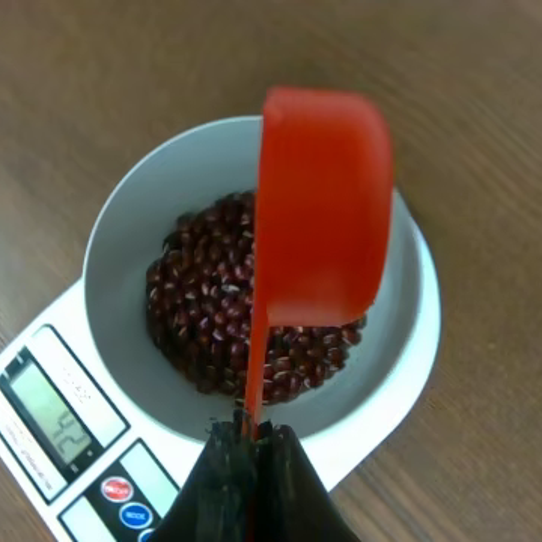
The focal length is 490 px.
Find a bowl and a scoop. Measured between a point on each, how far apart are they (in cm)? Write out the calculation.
Bowl: at (200, 166), depth ≈ 20.1 cm
Scoop: at (324, 182), depth ≈ 9.7 cm
Gap across the image ≈ 4.5 cm
Depth gap = 20.1 - 9.7 = 10.4 cm
Straight-line distance = √(gap across the image² + depth gap²) = √(4.5² + 10.4²) = 11.3 cm
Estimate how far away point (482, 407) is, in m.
0.234
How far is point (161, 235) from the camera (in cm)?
21.3
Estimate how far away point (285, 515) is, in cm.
6.0
